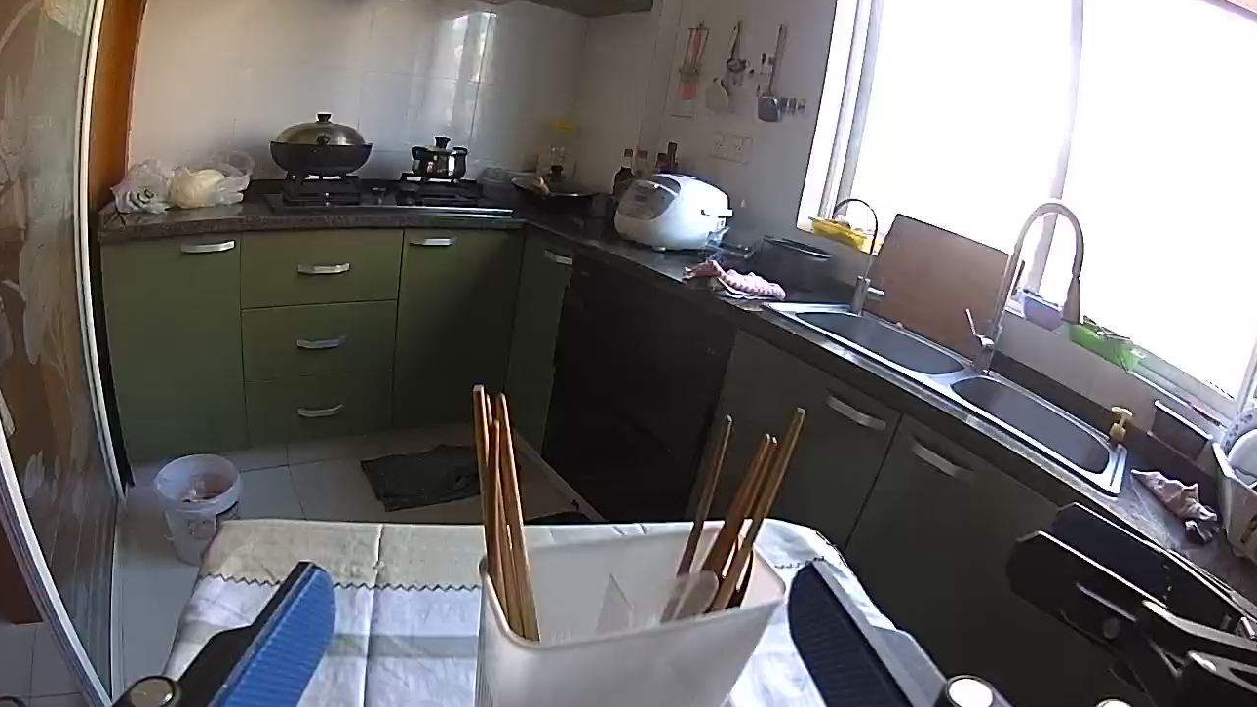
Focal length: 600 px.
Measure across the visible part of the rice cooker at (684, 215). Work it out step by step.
Physical size ≈ 29.8 cm
Endpoints: (622, 195), (722, 228)
Size in the image = √((722 - 622)² + (228 - 195)²) = 105 px
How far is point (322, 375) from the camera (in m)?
1.674
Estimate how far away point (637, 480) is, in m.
1.510
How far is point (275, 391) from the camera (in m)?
1.617
